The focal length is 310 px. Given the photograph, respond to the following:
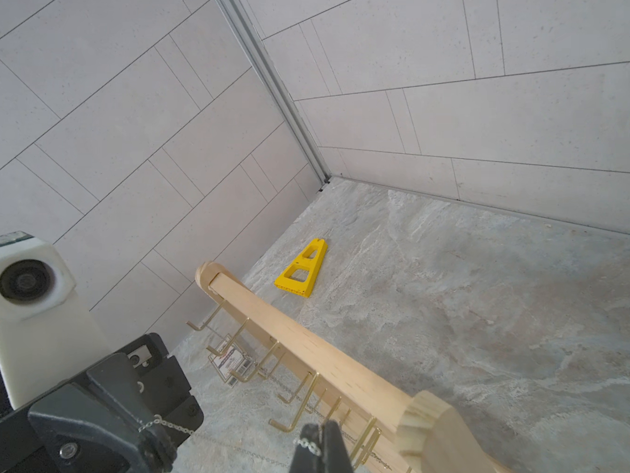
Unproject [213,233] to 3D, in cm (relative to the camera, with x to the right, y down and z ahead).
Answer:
(-25.2, -0.3, 78.8)

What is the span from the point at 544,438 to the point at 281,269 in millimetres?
522

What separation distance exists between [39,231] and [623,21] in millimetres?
883

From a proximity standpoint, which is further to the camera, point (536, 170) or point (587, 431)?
point (536, 170)

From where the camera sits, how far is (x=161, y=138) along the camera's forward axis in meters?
0.683

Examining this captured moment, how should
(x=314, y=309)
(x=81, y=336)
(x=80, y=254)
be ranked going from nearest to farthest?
(x=81, y=336)
(x=314, y=309)
(x=80, y=254)

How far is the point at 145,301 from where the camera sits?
73.8cm

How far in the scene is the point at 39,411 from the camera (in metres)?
0.162

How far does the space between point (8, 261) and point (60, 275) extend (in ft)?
0.081

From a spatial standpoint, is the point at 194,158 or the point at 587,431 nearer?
the point at 587,431

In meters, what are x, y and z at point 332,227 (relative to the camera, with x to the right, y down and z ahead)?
(0.039, -0.015, 0.716)

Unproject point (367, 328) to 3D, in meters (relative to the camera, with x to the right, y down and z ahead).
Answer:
(0.083, 0.138, 0.496)

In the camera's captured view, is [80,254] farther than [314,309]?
Yes

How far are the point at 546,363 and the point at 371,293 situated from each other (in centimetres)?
25.5

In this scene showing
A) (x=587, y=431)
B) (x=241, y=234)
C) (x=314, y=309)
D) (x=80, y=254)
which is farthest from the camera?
(x=241, y=234)

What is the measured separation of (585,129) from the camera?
0.370 metres

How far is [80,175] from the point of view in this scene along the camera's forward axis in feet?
2.050

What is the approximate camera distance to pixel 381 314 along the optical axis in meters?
0.499

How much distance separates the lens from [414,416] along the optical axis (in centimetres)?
11.4

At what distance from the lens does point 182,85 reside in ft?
2.232

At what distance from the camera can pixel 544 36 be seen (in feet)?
1.129

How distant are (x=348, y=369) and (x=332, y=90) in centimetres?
60.3

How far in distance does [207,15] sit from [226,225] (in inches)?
16.40
